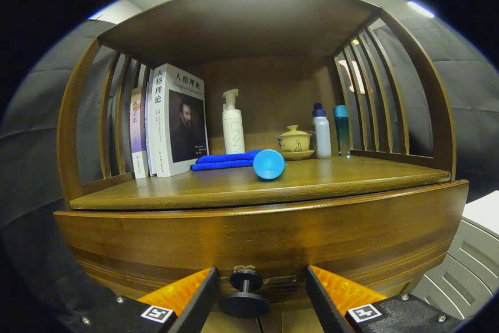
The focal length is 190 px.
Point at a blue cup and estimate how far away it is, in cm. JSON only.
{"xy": [268, 164], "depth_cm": 18.4}
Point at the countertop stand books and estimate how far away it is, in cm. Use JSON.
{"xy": [173, 120], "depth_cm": 30.7}
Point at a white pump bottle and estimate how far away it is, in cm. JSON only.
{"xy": [232, 123], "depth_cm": 37.0}
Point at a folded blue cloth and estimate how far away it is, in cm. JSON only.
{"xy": [224, 160], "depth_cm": 34.2}
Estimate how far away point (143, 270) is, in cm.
14.9
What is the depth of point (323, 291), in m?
0.099
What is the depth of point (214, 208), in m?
0.148
